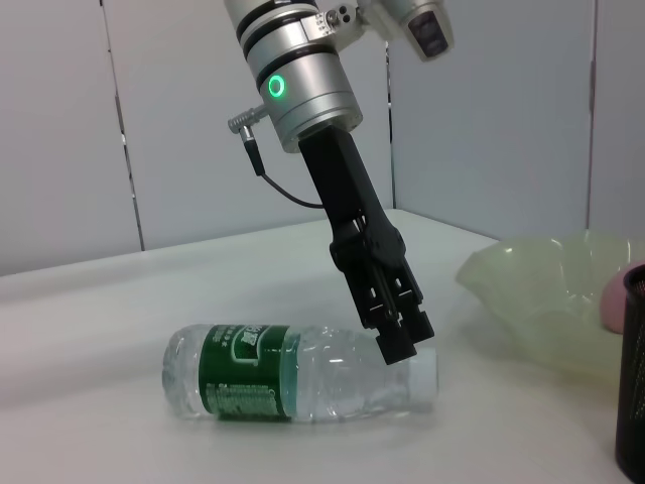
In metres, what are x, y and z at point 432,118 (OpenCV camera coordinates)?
(0.144, -0.174, 0.851)

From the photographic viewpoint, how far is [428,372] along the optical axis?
0.377 metres

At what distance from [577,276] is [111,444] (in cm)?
41.1

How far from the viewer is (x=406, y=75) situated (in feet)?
2.928

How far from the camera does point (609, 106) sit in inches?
23.00

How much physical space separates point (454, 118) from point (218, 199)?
351 mm

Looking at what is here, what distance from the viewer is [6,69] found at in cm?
74.9

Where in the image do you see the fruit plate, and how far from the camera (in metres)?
(544, 292), 0.550 metres

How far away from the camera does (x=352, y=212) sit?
0.351 m

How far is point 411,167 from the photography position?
3.038 feet

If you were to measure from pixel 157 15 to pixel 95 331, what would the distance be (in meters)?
0.436

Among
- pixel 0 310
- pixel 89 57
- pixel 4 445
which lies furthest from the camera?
pixel 89 57

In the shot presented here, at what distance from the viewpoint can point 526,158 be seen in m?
0.698

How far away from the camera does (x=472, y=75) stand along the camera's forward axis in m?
0.757

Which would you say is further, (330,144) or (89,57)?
(89,57)

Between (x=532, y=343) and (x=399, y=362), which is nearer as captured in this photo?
(x=399, y=362)

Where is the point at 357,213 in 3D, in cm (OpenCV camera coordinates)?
(1.6, -1.7, 34.9)

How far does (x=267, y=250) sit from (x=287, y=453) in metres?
0.453
